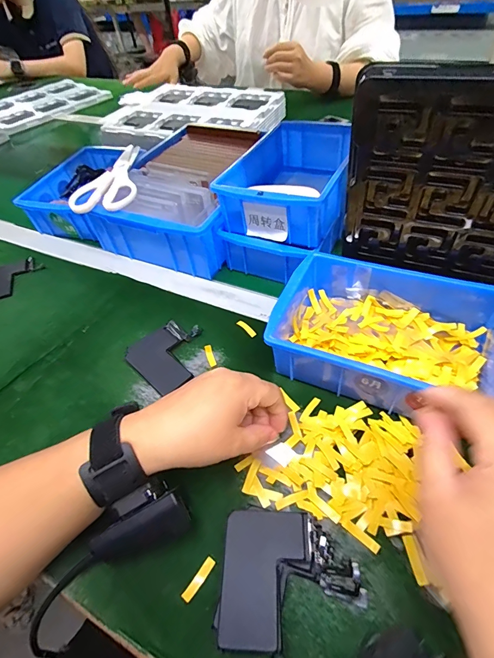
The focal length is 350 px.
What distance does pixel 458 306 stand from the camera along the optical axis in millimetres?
350

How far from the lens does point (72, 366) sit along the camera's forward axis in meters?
0.396

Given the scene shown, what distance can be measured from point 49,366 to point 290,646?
34.5cm

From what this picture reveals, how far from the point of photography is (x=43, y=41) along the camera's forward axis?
151.8cm

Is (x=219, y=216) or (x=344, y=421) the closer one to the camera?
(x=344, y=421)

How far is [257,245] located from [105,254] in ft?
0.826

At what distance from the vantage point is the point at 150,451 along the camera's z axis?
239 millimetres

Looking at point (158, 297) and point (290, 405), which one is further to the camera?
point (158, 297)

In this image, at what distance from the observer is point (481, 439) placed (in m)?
0.168

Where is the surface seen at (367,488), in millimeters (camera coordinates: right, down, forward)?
(96, 126, 280)

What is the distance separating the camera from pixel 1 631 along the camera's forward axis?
2.730 feet

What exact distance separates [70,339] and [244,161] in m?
0.302

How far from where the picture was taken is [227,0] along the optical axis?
3.203 ft

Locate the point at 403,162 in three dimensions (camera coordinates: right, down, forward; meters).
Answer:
(0.123, -0.131, 0.278)

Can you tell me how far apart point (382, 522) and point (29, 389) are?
36.2 cm

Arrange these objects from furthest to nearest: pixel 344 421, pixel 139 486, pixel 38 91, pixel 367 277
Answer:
1. pixel 38 91
2. pixel 367 277
3. pixel 344 421
4. pixel 139 486

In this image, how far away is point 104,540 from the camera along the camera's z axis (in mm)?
250

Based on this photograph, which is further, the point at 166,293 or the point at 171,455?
the point at 166,293

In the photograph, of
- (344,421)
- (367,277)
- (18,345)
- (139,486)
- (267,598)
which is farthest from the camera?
(18,345)

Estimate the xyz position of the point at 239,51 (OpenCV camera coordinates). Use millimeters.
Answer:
(-20, -774, 985)

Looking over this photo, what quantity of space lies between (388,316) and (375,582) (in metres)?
0.234

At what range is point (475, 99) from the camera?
0.734 feet

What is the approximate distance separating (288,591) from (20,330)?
41.2 centimetres
